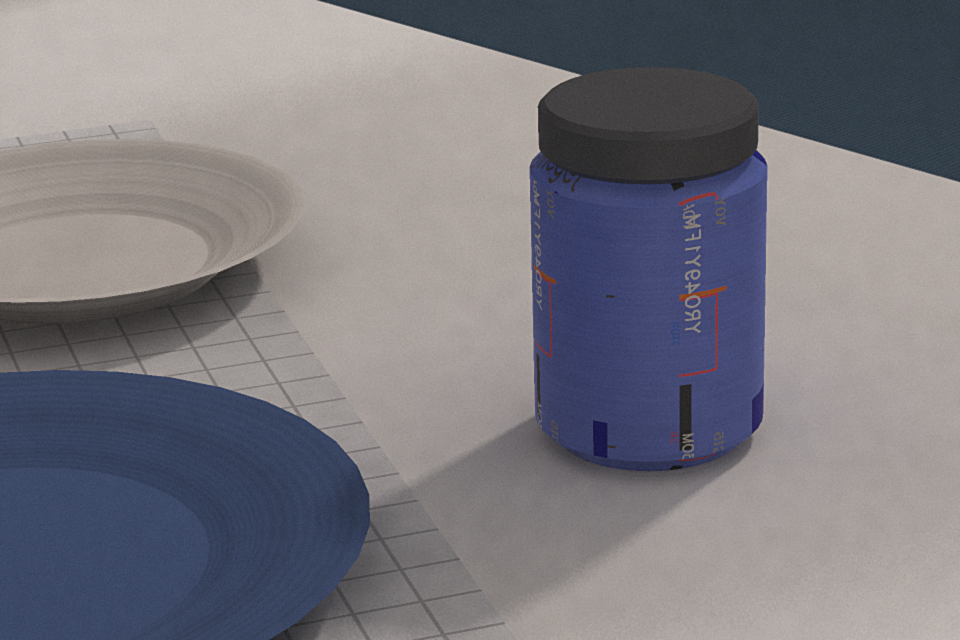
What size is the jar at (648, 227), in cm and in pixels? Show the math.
True size ≈ 11.6 cm
Opposite edges: (648, 67), (648, 470)
Size in pixels = 470 − 67 = 403 px
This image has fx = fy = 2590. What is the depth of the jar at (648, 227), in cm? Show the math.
Depth = focal length × true size ÷ size in pixels = 2590 × 11.6 ÷ 403 = 74.6 cm
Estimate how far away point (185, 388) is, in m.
0.762
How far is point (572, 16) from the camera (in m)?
3.765
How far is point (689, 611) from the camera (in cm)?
66.3
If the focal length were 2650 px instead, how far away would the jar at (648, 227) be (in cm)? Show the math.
Depth = focal length × true size ÷ size in pixels = 2650 × 11.6 ÷ 403 = 76.3 cm
